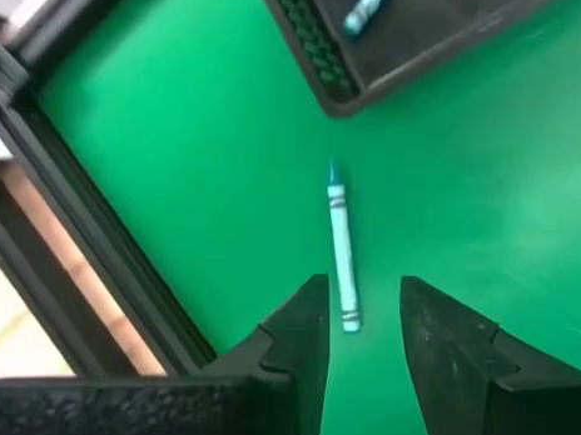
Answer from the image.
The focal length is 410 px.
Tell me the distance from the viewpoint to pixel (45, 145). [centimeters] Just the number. 25.0
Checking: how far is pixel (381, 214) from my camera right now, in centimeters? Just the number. 21.0
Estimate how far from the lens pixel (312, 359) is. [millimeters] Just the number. 70
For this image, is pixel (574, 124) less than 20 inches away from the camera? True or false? true
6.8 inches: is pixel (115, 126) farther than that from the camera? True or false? true
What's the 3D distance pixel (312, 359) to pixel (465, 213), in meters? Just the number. 0.155
